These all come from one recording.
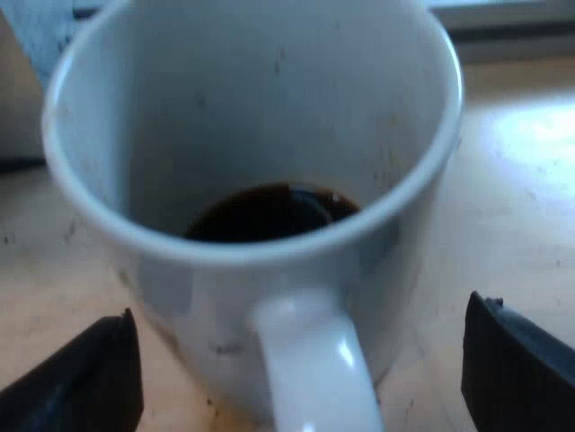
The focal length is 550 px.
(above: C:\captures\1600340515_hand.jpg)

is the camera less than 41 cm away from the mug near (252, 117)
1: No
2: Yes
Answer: 2
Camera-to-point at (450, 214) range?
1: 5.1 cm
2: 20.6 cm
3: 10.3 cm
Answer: 2
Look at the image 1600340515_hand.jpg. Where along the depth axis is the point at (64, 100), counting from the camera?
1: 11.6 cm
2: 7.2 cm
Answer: 1
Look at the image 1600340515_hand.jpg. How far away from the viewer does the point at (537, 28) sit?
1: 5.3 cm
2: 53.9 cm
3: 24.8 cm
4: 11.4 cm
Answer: 3
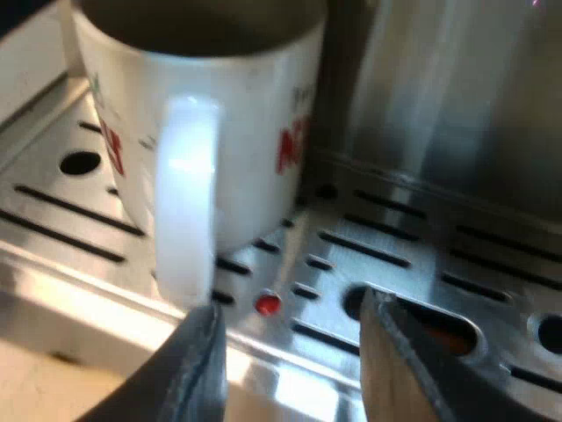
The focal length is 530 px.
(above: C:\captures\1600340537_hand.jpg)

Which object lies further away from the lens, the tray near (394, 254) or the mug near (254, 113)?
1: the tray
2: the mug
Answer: 1
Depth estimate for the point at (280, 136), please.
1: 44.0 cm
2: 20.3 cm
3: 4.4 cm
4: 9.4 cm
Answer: 2
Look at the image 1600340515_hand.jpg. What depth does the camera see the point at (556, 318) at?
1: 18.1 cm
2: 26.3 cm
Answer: 1
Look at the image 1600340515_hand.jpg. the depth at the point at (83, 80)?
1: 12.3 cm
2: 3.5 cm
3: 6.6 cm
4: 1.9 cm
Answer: 1
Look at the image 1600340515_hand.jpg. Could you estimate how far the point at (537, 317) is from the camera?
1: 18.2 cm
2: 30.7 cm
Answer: 1
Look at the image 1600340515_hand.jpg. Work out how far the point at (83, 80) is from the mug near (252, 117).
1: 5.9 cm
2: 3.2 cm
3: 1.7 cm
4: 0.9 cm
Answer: 1
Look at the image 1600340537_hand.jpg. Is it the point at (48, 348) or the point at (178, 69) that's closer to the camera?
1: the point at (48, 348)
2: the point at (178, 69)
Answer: 2
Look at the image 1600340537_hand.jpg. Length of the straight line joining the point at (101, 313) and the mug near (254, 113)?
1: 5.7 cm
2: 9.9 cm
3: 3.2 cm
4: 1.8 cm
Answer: 2
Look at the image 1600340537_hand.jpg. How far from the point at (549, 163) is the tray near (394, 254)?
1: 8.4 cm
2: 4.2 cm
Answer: 1
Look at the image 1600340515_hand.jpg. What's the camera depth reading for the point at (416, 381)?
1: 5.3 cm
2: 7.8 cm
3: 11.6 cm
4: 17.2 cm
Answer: 4
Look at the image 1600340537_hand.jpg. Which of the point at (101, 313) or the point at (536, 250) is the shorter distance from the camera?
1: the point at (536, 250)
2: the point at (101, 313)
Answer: 2
